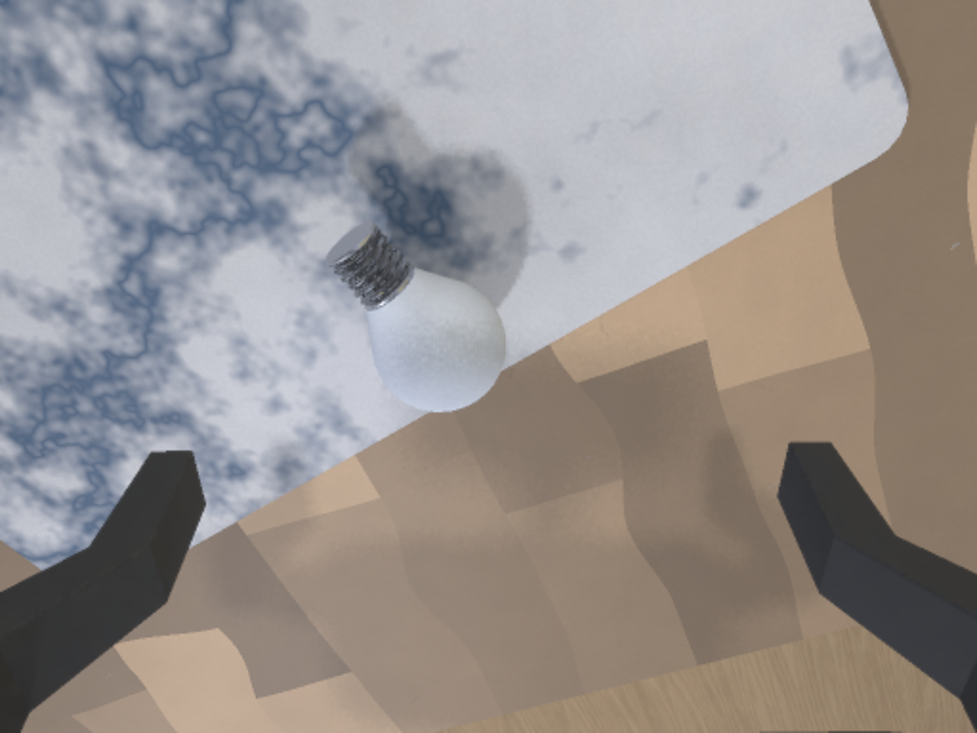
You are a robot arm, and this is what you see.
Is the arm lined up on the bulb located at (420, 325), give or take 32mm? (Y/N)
Y
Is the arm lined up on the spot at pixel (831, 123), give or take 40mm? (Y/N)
N
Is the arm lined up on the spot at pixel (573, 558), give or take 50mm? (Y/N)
N
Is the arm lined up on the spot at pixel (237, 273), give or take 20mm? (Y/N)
N
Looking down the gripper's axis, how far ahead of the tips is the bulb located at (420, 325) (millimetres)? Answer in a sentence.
The along-axis distance from the fingertips to the bulb located at (420, 325) works out to 44mm.
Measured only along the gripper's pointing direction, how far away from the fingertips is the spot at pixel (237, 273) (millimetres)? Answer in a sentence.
Projected onto the approach axis, the distance from the fingertips to the spot at pixel (237, 273) comes to 70mm.
